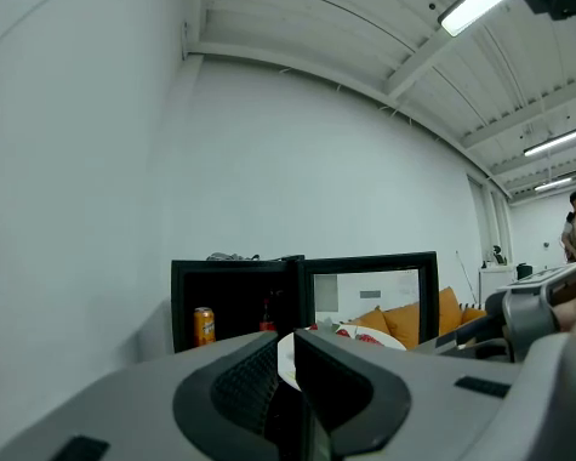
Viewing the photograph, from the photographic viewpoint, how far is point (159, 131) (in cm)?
94.1

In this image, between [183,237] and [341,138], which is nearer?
[183,237]

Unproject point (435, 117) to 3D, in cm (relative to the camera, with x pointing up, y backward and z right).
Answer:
(157.4, -191.3, 203.7)

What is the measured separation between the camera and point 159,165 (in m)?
0.911

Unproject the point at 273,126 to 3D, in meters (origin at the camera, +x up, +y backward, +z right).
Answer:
(0.753, -1.229, -0.101)

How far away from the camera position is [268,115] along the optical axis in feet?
4.054

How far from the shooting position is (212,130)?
1073 millimetres

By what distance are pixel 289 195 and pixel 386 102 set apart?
164.1 cm

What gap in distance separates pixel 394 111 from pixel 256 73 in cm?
154.6

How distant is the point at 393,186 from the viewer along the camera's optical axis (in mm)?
1530

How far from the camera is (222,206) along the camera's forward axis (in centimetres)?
100.7

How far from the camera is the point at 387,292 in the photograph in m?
0.445

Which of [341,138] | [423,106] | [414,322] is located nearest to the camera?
[414,322]

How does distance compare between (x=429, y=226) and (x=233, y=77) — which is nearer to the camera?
(x=233, y=77)

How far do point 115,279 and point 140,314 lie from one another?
0.250m

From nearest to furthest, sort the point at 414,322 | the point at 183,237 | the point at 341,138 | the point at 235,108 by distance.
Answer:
1. the point at 414,322
2. the point at 183,237
3. the point at 235,108
4. the point at 341,138

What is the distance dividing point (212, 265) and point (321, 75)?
72.30 inches

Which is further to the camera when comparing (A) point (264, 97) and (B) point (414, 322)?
(A) point (264, 97)

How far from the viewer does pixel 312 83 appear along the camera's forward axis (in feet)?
4.827

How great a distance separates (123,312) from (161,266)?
0.299 metres

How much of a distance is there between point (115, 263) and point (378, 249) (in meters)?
1.630

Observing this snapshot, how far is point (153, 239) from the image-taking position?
0.833 m

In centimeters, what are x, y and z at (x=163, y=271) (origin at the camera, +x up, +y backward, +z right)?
(-20.8, -82.5, -64.9)
